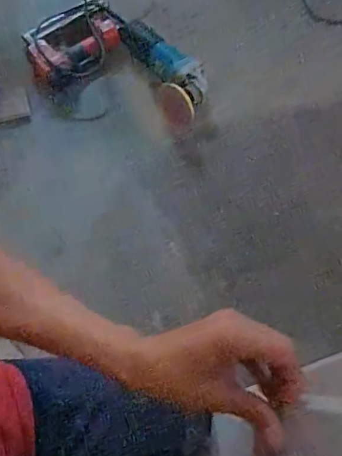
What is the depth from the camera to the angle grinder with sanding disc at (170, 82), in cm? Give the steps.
Edges: (131, 21), (188, 127)
Real size parallel to the image plane ≈ 26.5 cm
Size in pixels = √((188 - 131)² + (127 - 21)²) = 120 px
Focal length ≈ 410 px
Distance = focal length · real size / size in pixels = 410 · 26.5 / 120 = 90.5 cm
